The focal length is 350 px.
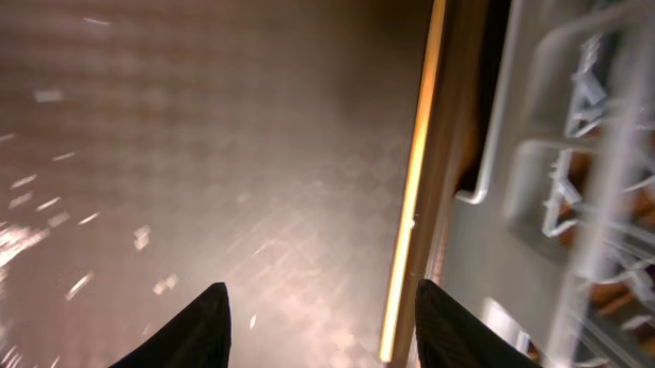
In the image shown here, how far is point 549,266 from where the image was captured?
0.118 meters

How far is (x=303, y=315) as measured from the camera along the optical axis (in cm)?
22.1

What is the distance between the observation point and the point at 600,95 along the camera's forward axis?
171mm

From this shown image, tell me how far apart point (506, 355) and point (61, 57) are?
0.806 ft

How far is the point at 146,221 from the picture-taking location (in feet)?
0.693

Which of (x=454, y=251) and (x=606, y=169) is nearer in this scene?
(x=606, y=169)

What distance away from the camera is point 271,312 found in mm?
221

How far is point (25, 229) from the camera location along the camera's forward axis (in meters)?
0.216

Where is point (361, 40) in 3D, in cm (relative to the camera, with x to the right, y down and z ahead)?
(1.8, -7.6, 18.3)

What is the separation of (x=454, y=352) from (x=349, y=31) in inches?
6.33

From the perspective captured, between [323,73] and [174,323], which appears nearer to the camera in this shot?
[174,323]

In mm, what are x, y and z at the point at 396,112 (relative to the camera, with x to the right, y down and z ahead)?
(38, -39, 191)

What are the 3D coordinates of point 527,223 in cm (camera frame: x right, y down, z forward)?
(8.1, 1.6, 14.0)

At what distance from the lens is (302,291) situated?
0.217m

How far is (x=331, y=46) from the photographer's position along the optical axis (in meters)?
0.185

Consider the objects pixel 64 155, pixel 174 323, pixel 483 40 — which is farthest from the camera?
pixel 64 155

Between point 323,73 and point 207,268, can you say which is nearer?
point 323,73

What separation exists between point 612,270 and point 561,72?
138 millimetres

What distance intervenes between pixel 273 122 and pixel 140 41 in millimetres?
85

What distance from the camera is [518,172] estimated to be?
141 mm

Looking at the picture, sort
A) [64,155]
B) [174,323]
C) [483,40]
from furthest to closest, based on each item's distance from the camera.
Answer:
[64,155]
[483,40]
[174,323]

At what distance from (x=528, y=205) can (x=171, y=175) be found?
0.186m

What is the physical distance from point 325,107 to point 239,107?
0.049 meters
